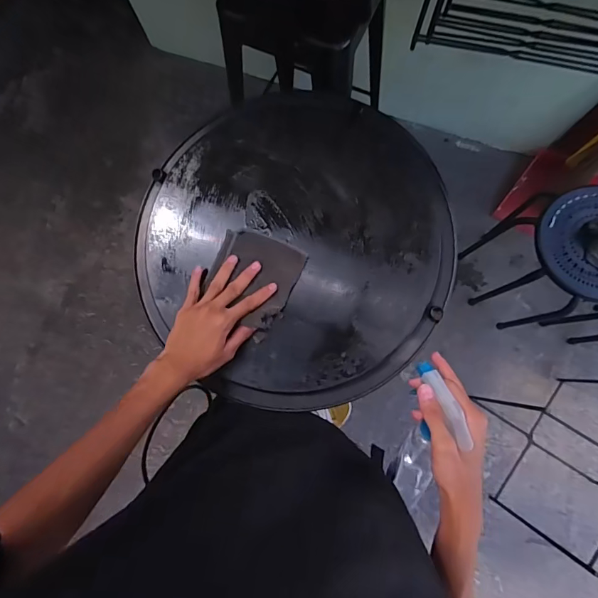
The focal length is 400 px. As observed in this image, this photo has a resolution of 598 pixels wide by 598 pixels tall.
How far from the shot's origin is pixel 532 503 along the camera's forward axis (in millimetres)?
1295

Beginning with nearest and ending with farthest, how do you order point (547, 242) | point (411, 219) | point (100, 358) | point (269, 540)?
1. point (269, 540)
2. point (411, 219)
3. point (547, 242)
4. point (100, 358)

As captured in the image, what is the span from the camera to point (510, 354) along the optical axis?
55.25 inches

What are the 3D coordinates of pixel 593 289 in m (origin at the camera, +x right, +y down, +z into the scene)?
(0.707, -0.028, 0.972)

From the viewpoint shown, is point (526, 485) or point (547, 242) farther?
point (526, 485)

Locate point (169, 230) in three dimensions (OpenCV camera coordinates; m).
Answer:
(-0.188, -0.101, 0.567)

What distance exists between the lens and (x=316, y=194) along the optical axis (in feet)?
1.82

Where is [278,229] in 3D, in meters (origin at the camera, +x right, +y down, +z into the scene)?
(-0.030, -0.101, 0.560)

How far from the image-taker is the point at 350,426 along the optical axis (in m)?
1.35

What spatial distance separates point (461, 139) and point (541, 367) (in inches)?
34.17

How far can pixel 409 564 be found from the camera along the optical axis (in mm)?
329

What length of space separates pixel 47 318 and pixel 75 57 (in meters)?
1.09

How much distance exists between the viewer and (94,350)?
57.57 inches

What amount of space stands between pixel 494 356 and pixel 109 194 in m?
1.55

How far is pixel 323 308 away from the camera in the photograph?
0.55 metres

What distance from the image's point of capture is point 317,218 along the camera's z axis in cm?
55.4

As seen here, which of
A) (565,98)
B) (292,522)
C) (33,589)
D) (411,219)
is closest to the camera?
(33,589)

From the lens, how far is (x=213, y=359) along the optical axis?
0.50m

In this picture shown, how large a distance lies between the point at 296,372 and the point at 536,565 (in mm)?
1253

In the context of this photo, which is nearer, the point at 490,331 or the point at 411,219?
the point at 411,219

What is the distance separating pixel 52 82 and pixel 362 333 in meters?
1.81

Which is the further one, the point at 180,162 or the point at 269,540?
the point at 180,162

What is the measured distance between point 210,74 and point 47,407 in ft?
4.53
